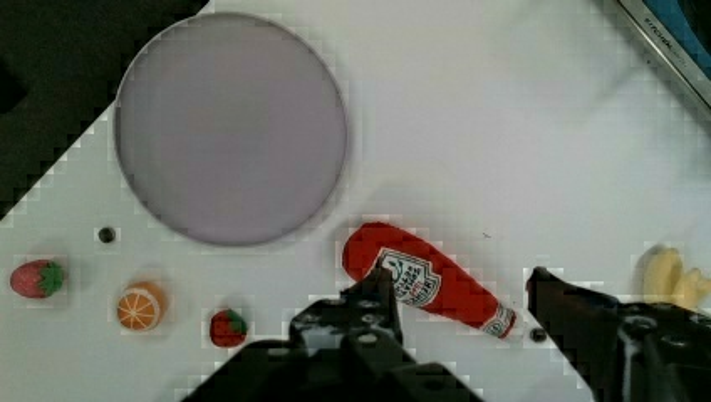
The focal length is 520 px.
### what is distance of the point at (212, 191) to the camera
544 mm

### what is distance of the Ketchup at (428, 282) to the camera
527 mm

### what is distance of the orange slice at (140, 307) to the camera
534 mm

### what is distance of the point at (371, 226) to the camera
541 mm

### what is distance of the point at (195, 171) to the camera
538 mm

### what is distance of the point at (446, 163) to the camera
560 mm

